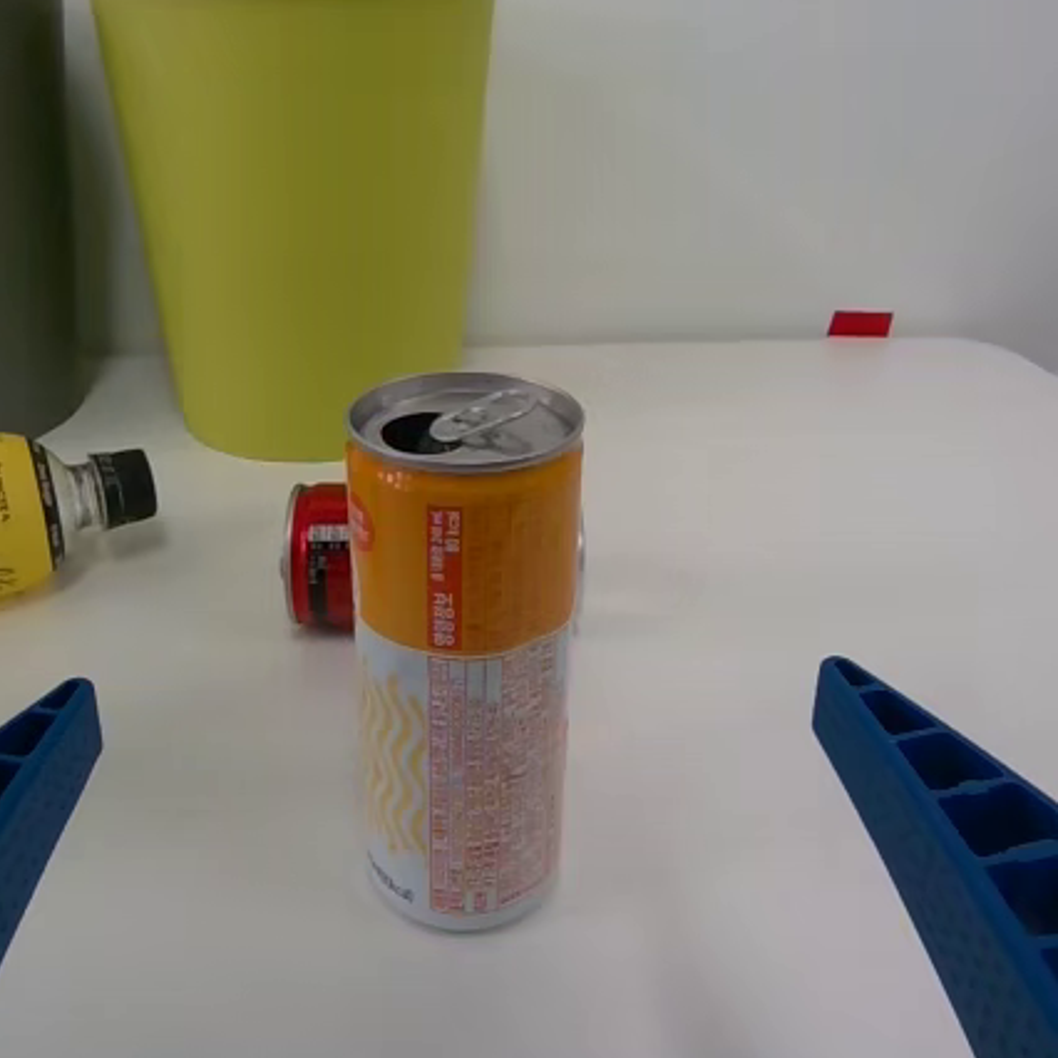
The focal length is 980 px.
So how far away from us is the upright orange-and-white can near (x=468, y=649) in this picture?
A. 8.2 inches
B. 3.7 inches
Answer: A.
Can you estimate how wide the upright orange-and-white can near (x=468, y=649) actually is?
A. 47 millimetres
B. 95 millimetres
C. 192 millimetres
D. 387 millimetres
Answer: A.
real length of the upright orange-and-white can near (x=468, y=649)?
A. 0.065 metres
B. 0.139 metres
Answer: B.
